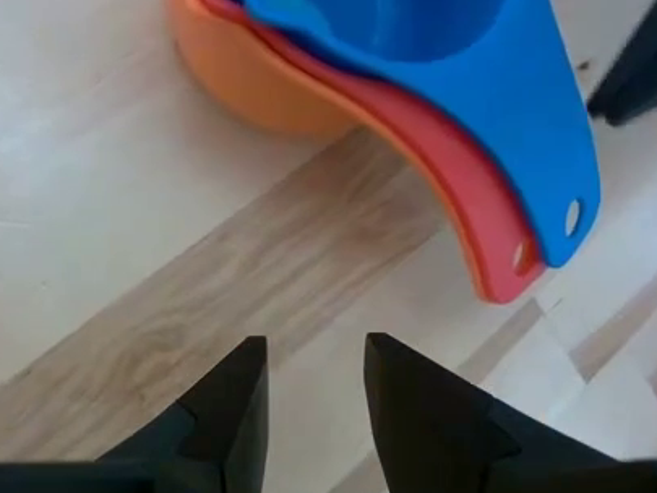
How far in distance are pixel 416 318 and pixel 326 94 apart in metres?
0.10

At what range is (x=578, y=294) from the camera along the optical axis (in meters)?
0.22

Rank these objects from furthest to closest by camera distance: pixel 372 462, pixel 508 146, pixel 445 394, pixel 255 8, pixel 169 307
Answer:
pixel 372 462 > pixel 169 307 > pixel 508 146 > pixel 255 8 > pixel 445 394

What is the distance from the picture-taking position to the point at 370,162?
18.2 cm

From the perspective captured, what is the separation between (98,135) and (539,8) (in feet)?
0.39

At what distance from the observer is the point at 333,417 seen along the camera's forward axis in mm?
172

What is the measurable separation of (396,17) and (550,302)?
0.13m

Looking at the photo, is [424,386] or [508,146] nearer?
[424,386]

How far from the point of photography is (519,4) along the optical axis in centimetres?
12.9

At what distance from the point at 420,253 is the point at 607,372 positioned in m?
0.10

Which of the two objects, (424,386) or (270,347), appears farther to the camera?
(270,347)

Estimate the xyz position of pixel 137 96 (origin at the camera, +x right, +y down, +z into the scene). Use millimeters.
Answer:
(-56, -44, 150)

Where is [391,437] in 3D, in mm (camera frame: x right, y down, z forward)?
(10, 32, 89)

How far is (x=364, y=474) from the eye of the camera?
0.18 m

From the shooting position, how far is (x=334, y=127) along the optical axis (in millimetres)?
175

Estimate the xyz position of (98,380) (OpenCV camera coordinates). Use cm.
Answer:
(-6.5, 3.8, 14.1)

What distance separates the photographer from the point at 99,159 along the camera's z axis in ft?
0.47

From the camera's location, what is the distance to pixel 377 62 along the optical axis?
0.367 feet

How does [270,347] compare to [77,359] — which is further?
[270,347]

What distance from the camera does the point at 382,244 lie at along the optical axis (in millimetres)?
183

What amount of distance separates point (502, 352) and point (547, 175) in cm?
8.6

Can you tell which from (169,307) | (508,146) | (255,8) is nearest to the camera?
(255,8)

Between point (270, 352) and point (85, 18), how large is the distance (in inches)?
4.43
